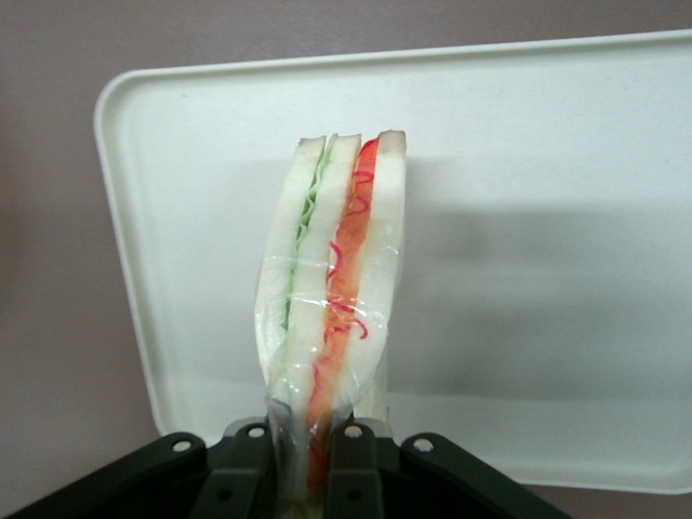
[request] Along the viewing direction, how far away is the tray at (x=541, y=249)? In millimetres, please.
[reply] ~242 mm.
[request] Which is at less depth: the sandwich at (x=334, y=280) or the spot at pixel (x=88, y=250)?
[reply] The sandwich at (x=334, y=280).
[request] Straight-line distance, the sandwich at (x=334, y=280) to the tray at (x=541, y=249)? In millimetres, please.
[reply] ~153 mm.
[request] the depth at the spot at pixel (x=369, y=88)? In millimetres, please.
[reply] ~230 mm.
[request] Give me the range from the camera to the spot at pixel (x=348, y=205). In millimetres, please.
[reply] ~161 mm.
